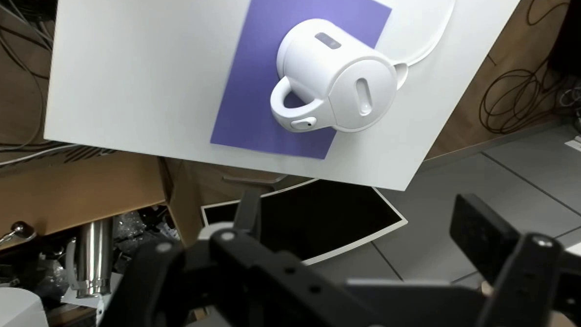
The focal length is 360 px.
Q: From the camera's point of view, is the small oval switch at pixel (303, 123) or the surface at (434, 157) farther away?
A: Of the surface at (434, 157) and the small oval switch at pixel (303, 123), the more remote from the camera is the surface at (434, 157).
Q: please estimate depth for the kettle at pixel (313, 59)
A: In camera coordinates, the kettle at pixel (313, 59) has a depth of 51.8 centimetres.
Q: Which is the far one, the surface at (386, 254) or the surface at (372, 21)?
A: Of the surface at (386, 254) and the surface at (372, 21), the more remote from the camera is the surface at (386, 254).
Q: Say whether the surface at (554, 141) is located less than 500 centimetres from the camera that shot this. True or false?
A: true
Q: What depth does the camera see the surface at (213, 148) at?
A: The surface at (213, 148) is at a depth of 67.2 centimetres.
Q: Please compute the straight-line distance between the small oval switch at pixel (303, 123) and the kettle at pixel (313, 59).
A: Between the small oval switch at pixel (303, 123) and the kettle at pixel (313, 59), the distance is 9.5 centimetres.
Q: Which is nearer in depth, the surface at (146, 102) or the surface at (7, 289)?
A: Weighing the surface at (146, 102) against the surface at (7, 289) for camera distance, the nearer is the surface at (146, 102).
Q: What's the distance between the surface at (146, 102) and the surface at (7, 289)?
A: As the crow flies, the surface at (146, 102) to the surface at (7, 289) is 72.3 centimetres.
